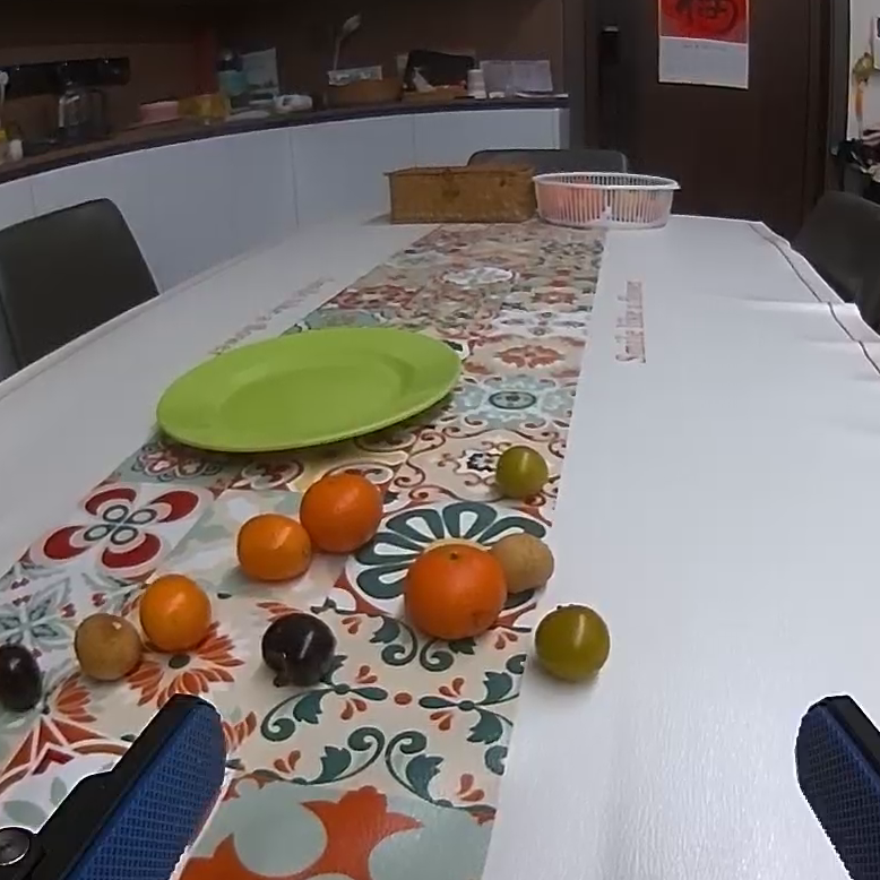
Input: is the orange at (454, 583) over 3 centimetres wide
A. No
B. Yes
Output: B
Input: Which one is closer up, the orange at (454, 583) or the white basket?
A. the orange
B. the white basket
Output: A
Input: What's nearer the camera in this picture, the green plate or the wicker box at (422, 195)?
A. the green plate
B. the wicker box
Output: A
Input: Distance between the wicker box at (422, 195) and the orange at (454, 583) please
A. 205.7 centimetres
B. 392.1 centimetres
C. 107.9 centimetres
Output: C
